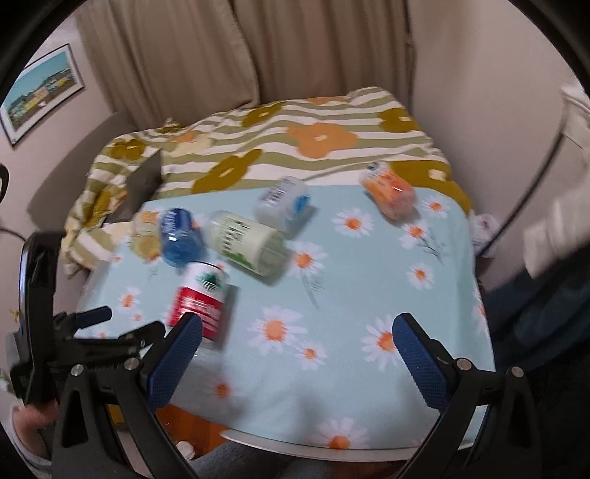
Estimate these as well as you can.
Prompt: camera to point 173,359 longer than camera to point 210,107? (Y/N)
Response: N

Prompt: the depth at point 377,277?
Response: 284 millimetres

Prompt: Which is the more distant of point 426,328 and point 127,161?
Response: point 127,161

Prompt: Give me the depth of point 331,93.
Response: 1242 millimetres

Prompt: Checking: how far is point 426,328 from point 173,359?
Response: 265 millimetres

